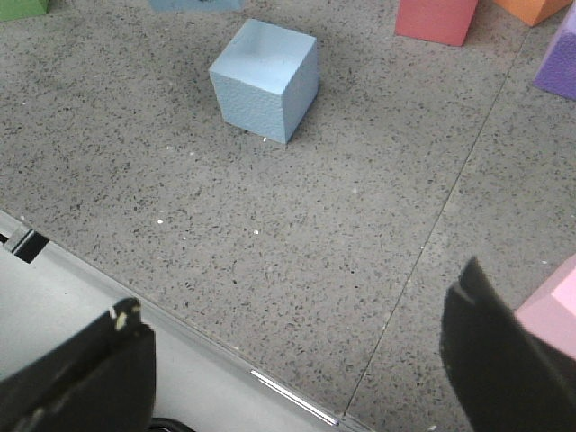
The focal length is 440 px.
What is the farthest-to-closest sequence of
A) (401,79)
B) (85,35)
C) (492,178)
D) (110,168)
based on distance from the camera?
(85,35)
(401,79)
(110,168)
(492,178)

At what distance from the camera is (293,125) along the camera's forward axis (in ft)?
1.158

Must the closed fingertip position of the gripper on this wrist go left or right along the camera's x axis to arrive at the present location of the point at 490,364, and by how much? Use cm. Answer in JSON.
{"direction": "right", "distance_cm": 3.9}

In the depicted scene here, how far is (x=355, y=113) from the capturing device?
1.197 ft

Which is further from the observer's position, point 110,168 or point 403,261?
point 110,168

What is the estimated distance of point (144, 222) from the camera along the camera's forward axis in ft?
1.086

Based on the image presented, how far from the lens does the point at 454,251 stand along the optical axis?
304 mm

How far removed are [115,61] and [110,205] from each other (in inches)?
5.97

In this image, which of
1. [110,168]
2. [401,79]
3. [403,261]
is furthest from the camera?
[401,79]

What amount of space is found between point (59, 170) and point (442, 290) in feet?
0.994

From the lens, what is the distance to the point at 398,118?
360mm

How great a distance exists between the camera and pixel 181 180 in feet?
1.136

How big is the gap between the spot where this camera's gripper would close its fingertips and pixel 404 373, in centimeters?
18.3

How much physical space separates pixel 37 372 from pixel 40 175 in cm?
32.1

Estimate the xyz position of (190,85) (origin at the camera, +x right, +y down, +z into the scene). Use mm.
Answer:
(-83, -105, 392)

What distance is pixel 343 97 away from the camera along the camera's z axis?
0.373 meters

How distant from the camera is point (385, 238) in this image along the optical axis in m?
0.312

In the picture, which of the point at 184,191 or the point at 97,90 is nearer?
the point at 184,191

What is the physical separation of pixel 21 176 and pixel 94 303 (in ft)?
3.069

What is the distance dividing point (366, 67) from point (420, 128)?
0.077 meters

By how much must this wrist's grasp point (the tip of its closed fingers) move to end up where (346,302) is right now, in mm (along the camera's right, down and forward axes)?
(38, 32, 176)

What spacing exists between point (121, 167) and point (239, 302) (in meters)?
0.150

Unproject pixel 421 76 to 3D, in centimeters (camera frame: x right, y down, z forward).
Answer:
(11.6, -10.9, 37.8)

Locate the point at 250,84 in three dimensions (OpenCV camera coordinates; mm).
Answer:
(-24, -85, 309)

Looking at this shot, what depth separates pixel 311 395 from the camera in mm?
268

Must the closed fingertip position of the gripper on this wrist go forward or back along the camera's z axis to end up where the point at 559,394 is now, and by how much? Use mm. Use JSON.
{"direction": "back", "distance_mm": 48}

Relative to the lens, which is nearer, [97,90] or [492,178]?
[492,178]
